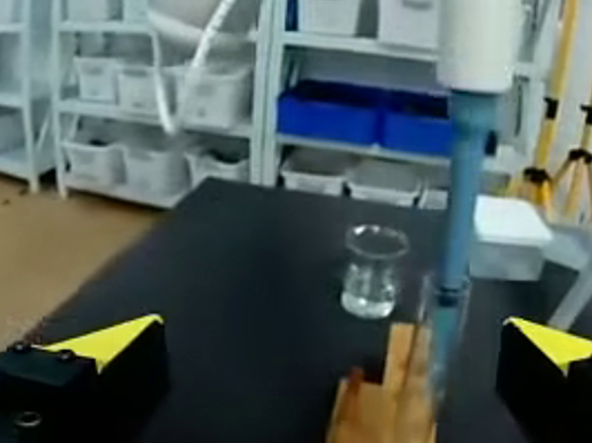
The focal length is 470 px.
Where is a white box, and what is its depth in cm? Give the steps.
Position in the image: (330, 5)
Edges: (299, 6), (361, 6)
Size in the image = 361 - 299 = 62 px
Actual size ~ 25.3 cm
Distance = focal length * actual size / size in the image = 470 * 25.3 / 62 = 191.8 cm
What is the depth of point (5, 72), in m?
2.70
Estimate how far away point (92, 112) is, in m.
2.13
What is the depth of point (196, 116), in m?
1.94
